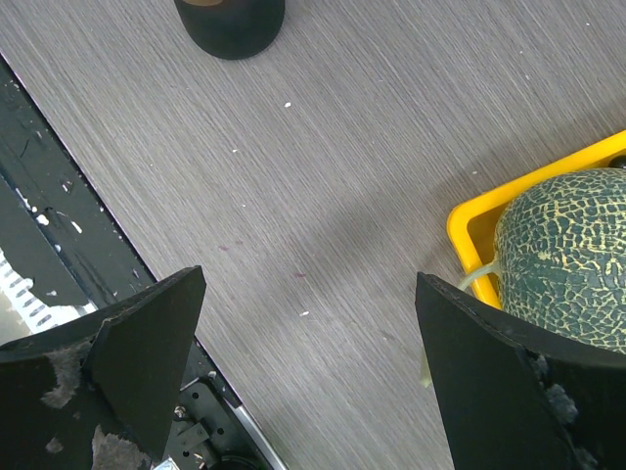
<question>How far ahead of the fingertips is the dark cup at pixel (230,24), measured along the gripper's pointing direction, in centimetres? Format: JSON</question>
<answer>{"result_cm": 21.9}</answer>
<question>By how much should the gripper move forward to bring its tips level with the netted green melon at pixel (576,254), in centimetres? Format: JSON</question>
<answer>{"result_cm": 3.6}</answer>
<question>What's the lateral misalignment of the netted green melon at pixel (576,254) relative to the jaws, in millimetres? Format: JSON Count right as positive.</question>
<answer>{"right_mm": 138}</answer>
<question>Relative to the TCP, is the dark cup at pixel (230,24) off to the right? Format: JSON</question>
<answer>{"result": false}</answer>
